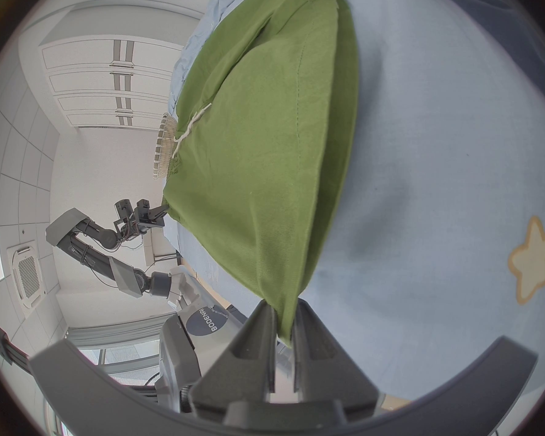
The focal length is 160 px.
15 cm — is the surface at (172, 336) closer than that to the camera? Nope
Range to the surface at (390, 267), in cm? 6.5 cm
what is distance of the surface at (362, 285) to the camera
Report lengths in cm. 7.7 cm
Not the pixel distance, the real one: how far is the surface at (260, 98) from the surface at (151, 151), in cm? 313.6 cm
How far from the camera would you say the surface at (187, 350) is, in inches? 6.5 in
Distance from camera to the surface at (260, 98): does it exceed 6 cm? Yep
